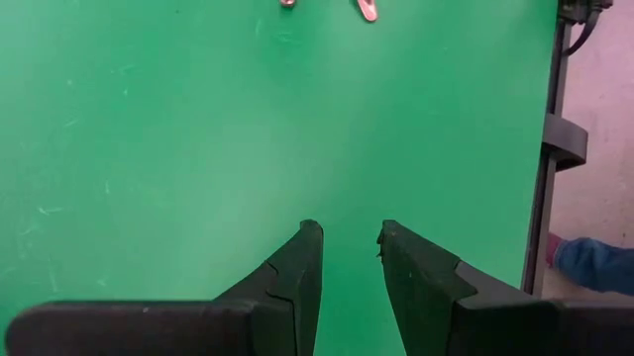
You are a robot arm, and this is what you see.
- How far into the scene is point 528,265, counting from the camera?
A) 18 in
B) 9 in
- B
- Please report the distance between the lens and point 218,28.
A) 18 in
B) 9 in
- B
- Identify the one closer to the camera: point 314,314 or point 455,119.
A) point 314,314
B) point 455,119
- A
